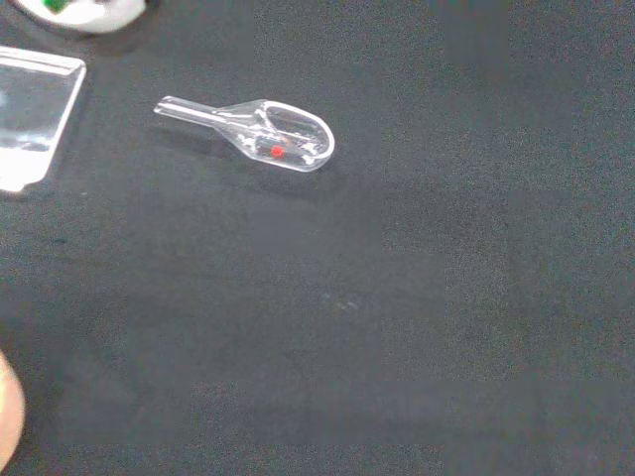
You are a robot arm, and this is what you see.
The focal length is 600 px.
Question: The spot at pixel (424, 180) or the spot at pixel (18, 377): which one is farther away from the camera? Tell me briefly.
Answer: The spot at pixel (424, 180) sits farther back.

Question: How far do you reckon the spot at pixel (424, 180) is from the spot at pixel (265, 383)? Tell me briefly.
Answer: I get 16.9 centimetres.

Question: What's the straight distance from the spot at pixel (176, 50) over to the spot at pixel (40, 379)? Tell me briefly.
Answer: Estimated: 23.3 centimetres.

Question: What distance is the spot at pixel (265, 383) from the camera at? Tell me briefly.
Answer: Roughly 29.3 centimetres from the viewpoint.

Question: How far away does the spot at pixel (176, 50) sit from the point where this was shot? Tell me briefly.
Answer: 40.8 centimetres.

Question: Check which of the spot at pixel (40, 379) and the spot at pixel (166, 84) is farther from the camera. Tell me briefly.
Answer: The spot at pixel (166, 84), I'd say.

